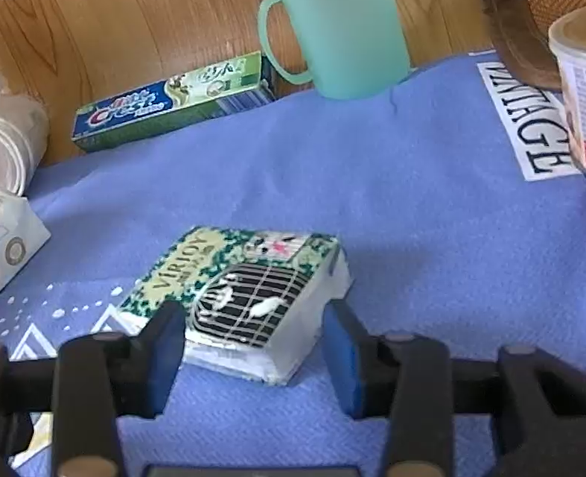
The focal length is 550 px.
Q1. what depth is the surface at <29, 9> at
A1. The surface at <29, 9> sits about 0.495 metres away.

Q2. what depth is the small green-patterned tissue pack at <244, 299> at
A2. The small green-patterned tissue pack at <244, 299> sits about 0.183 metres away.

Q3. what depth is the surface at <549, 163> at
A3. The surface at <549, 163> sits about 0.216 metres away.

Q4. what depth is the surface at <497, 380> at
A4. The surface at <497, 380> sits about 0.090 metres away.

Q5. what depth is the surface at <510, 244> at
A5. The surface at <510, 244> sits about 0.187 metres away.

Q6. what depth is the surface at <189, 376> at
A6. The surface at <189, 376> sits about 0.193 metres away.

